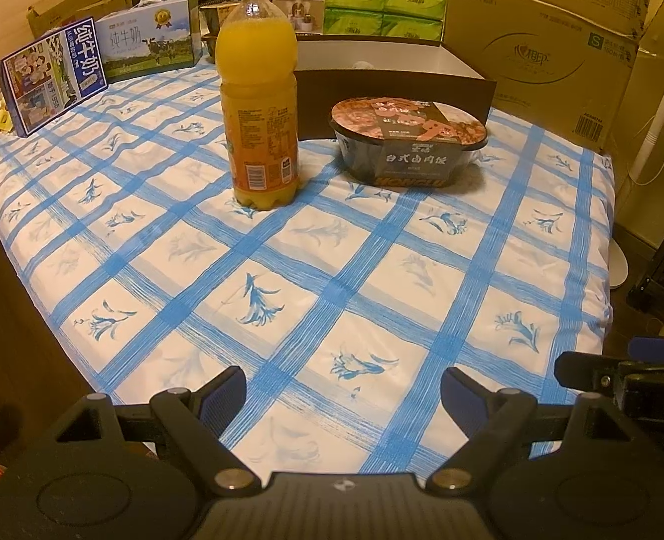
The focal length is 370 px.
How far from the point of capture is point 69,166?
52.9 centimetres

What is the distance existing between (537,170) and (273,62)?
0.46m

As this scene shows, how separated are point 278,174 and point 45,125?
0.75 metres

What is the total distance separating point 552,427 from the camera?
8.2 centimetres

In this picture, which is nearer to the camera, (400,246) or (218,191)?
(400,246)

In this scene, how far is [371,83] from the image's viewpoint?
0.50 metres

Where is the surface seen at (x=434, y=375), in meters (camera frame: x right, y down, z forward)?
(0.089, 0.091, 0.306)

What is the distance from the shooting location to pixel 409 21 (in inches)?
26.42

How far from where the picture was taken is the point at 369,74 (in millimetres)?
489

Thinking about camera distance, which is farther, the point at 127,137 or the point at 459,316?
the point at 127,137

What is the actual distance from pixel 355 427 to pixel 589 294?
31.7 cm

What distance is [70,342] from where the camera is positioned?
30.8 centimetres

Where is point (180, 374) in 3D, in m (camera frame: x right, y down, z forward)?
(-0.134, 0.090, 0.298)

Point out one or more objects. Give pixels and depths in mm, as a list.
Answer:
- sealed dark instant-meal bowl [408, 138]: 415 mm
- large cardboard box [547, 46]: 539 mm
- orange juice bottle [258, 115]: 364 mm
- blue-checked cloth [353, 275]: 381 mm
- open dark box [393, 73]: 491 mm

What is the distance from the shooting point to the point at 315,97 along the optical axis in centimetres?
50.7

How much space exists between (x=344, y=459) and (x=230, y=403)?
172mm

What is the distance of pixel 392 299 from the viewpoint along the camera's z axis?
0.36m
